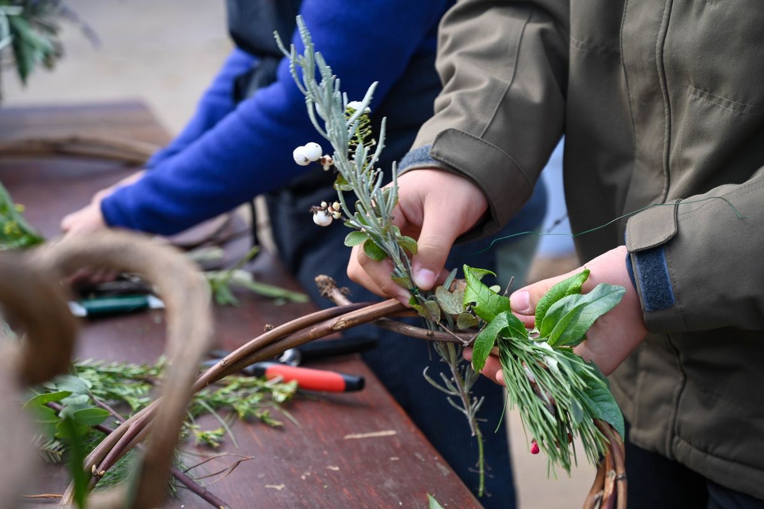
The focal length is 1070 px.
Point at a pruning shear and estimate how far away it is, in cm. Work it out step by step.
Position in the image: (307, 374)
Edge pixels: (203, 364), (373, 346)
Span in the image = √((373 − 203)² + (364 − 346)²) = 171 px
Real span ≈ 18.0 cm
Distance = focal length × real span ÷ span in the image = 1070 × 18.0 ÷ 171 = 112.6 cm
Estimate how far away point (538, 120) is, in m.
1.075
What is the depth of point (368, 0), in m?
1.185
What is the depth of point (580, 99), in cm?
108.7
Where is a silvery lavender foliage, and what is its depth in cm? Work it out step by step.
Position in the image: (370, 203)
Edge pixels: (297, 20), (481, 494)
Span in the image = √((481 − 297)² + (494 − 20)²) = 508 px
Real span ≈ 43.6 cm
Distance = focal length × real span ÷ span in the image = 1070 × 43.6 ÷ 508 = 91.8 cm
